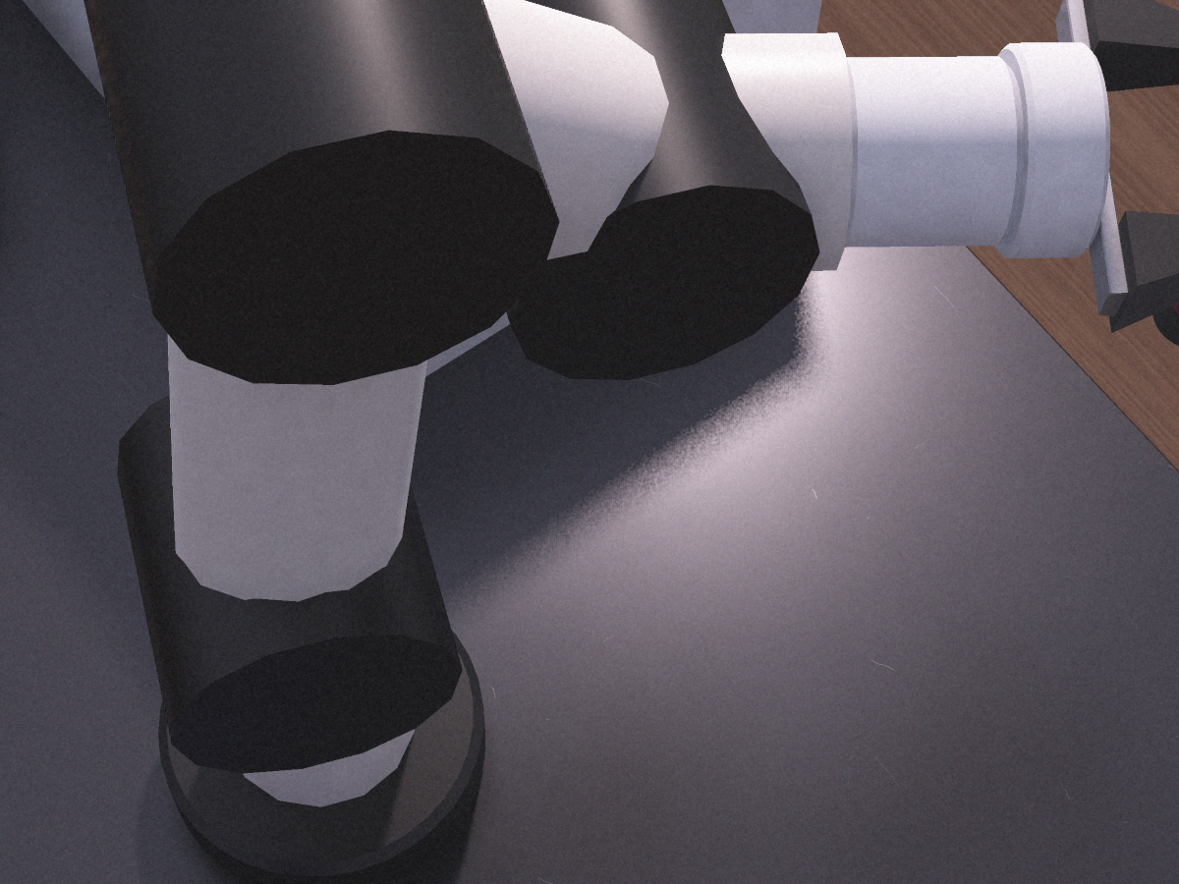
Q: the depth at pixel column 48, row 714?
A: about 90.0 cm
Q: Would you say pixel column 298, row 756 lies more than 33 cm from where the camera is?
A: yes
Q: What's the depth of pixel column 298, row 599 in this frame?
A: about 68.8 cm
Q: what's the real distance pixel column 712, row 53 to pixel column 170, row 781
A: about 37.9 cm
